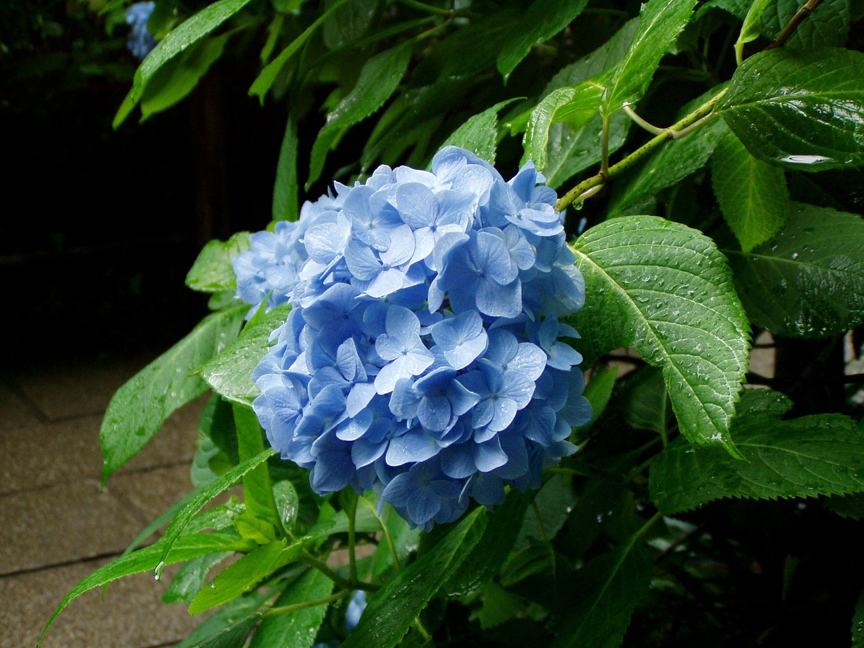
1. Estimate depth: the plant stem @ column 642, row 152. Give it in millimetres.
509 millimeters
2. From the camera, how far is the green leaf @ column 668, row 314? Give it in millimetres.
451 millimeters
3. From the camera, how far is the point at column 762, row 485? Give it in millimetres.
479 millimeters
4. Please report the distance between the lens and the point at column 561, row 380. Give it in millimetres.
445 millimeters
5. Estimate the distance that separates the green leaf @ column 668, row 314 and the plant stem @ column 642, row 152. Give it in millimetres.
95 millimeters
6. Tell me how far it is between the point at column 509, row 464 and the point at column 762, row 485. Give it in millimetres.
119 millimeters
